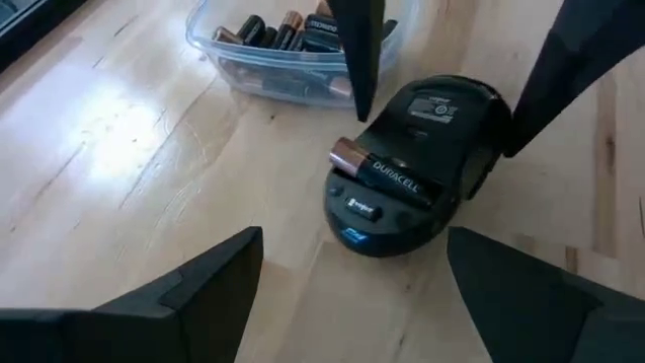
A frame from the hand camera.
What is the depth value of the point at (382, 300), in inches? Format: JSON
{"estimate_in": 6.0}
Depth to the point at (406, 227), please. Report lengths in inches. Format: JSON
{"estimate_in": 5.0}
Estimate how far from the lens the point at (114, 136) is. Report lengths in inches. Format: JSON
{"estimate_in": 9.4}
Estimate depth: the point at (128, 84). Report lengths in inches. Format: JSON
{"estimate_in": 10.6}
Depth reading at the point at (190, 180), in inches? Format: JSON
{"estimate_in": 8.1}
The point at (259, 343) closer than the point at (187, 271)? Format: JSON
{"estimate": false}
